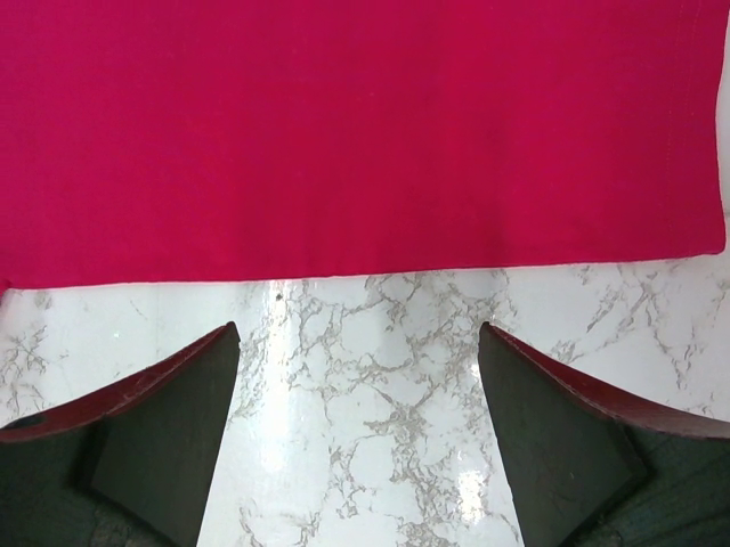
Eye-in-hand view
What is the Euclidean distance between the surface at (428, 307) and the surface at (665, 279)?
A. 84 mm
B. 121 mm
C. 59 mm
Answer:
B.
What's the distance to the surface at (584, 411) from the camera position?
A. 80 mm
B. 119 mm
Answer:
A.
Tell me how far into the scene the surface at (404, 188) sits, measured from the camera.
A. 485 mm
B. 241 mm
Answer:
B.
